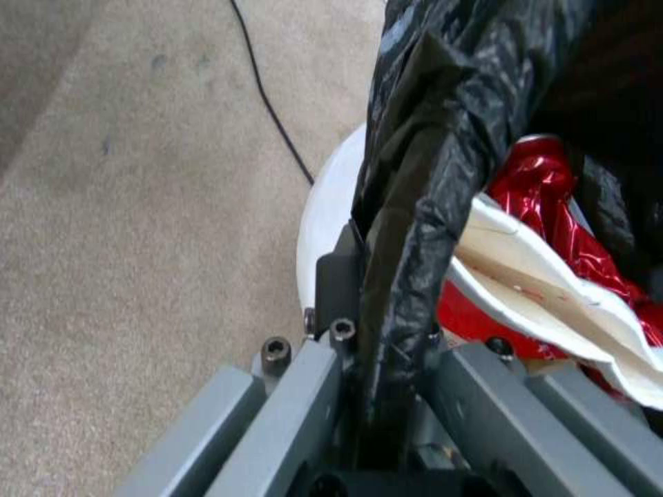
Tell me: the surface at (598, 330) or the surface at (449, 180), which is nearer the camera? the surface at (449, 180)
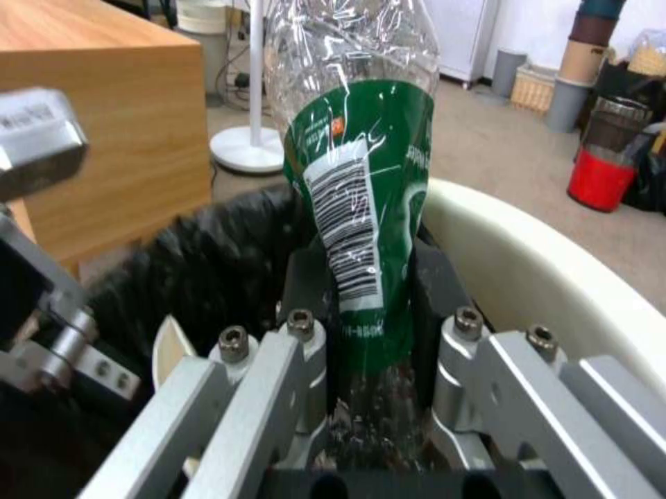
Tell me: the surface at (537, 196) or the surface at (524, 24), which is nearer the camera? the surface at (537, 196)
